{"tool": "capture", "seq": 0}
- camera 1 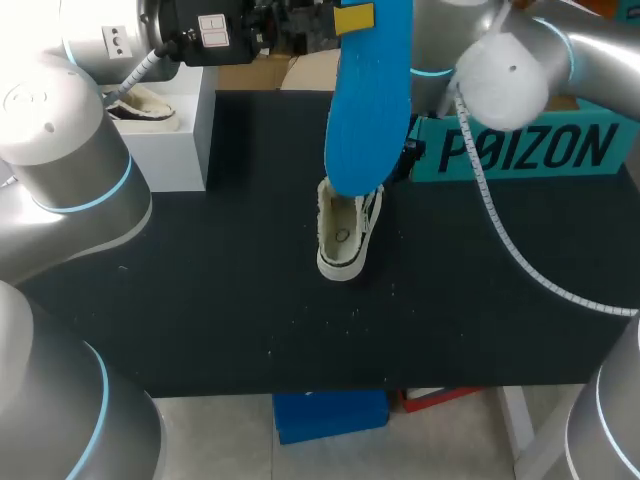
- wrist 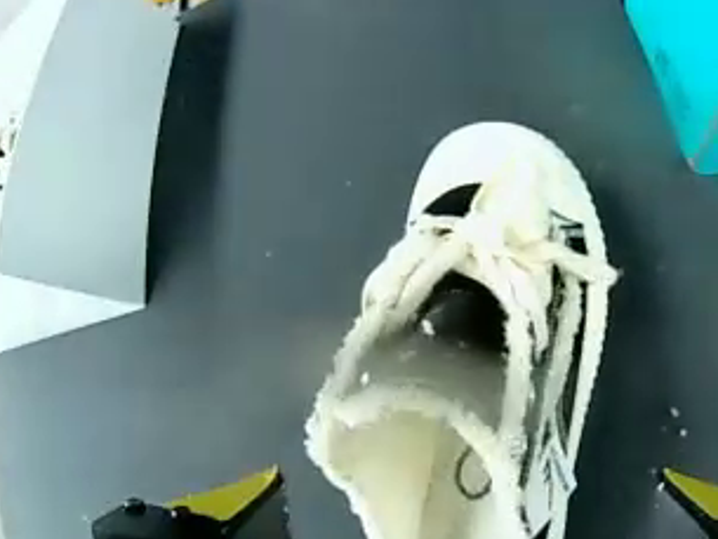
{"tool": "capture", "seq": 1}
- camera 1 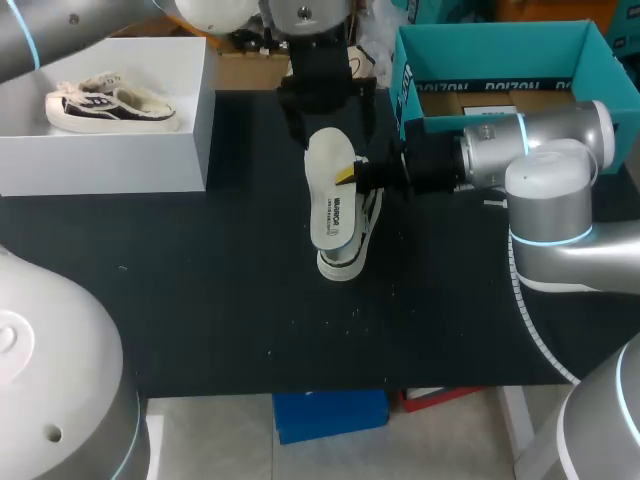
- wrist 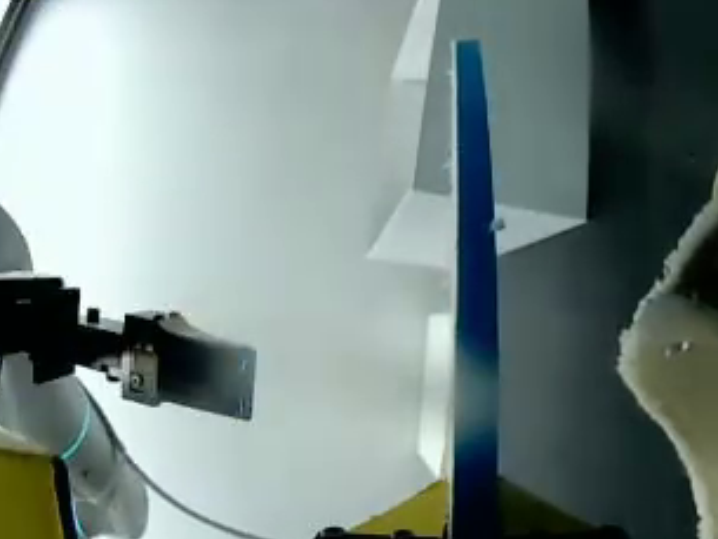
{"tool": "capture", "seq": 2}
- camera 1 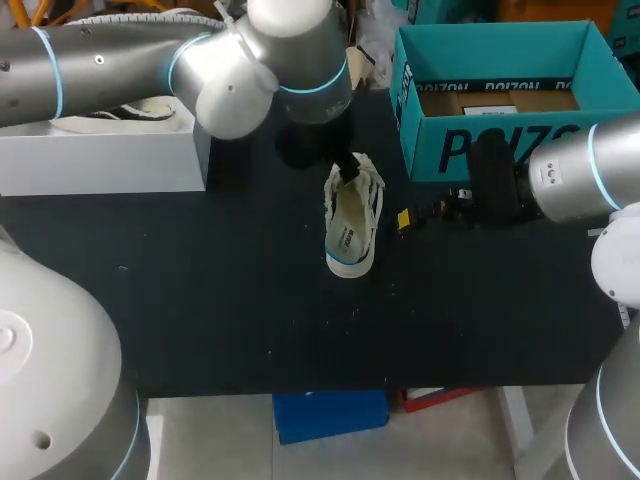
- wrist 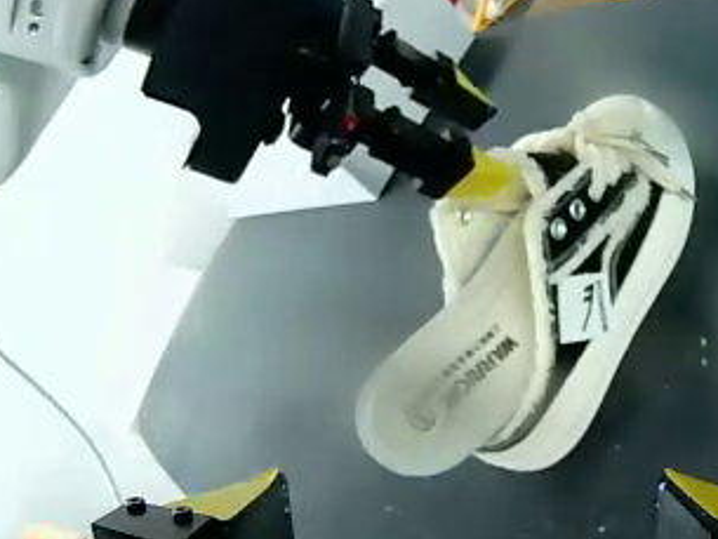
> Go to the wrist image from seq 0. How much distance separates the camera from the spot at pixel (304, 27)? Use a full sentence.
The spot at pixel (304, 27) is at a depth of 14.5 inches.
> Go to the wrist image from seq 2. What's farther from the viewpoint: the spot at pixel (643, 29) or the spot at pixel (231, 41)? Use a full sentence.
Depth comparison of the spot at pixel (643, 29) and the spot at pixel (231, 41): the farther is the spot at pixel (643, 29).
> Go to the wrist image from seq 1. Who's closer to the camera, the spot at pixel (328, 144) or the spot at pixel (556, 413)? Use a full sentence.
Of the spot at pixel (328, 144) and the spot at pixel (556, 413), the one in front from the camera's view is the spot at pixel (556, 413).
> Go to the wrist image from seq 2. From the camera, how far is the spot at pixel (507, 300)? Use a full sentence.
The spot at pixel (507, 300) lies at roughly 10.3 inches from the camera.
